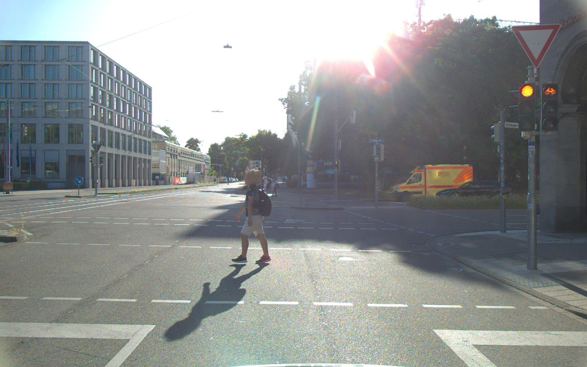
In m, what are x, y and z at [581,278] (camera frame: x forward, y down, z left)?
(7.75, 1.47, -4.45)

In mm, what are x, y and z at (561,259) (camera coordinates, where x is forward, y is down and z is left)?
(9535, 1456, -5077)

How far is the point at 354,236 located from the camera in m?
14.3

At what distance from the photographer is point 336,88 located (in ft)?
153

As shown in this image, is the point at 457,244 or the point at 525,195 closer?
the point at 457,244

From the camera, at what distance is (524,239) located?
12571 millimetres

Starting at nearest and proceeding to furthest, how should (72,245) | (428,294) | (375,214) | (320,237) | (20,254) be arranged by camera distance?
1. (428,294)
2. (20,254)
3. (72,245)
4. (320,237)
5. (375,214)

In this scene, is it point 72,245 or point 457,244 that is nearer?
point 72,245

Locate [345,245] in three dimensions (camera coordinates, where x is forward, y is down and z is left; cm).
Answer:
(1217, 153, -117)

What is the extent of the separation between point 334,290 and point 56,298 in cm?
378

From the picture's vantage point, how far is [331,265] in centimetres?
940

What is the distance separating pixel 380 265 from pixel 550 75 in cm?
863

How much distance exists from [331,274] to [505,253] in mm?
4428

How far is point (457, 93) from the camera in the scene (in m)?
42.4

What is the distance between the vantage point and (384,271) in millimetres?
8792

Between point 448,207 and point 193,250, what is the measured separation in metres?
16.7

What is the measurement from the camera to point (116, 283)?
7.41 m

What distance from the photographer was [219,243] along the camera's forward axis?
12162 millimetres

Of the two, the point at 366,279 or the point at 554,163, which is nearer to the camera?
the point at 366,279

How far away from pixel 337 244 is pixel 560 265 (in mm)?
5149

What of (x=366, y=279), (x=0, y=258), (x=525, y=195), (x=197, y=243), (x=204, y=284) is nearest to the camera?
(x=204, y=284)

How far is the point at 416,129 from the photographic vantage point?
42.7 m

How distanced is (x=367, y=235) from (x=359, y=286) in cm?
724
